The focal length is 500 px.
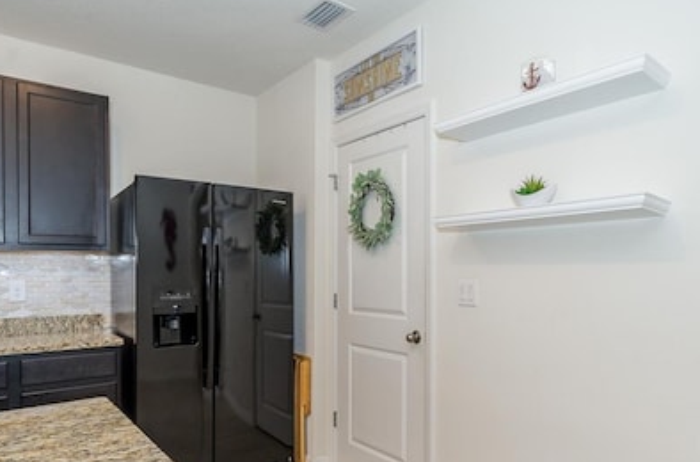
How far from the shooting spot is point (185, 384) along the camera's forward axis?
2835 mm

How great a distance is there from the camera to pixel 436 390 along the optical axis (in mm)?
2386

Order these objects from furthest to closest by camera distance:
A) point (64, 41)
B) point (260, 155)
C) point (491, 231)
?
point (260, 155), point (64, 41), point (491, 231)

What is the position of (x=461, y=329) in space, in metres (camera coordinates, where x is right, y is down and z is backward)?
(0.53, 0.47, -2.28)

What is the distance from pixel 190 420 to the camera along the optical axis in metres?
2.84

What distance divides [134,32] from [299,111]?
1.03 metres

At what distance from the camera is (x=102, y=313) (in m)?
3.41

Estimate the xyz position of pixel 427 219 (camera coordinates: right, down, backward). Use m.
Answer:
(0.40, -0.05, -2.53)

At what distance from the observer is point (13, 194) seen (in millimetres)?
2965

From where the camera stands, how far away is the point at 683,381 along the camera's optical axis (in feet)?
4.88

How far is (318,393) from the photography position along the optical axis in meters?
3.18

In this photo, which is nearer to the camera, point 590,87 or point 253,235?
point 590,87

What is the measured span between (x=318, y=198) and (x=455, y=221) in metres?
1.35

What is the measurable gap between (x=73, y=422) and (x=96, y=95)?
2616 millimetres

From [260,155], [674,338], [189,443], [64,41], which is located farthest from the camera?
[260,155]

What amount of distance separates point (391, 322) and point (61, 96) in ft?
7.44

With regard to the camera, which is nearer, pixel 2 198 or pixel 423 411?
pixel 423 411

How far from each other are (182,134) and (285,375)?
192cm

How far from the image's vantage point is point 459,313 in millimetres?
2300

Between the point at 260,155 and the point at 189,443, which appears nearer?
the point at 189,443

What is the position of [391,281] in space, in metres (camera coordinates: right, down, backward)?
(0.24, 0.29, -2.76)

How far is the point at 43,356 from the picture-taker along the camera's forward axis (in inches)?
104

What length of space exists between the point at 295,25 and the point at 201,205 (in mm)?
1128
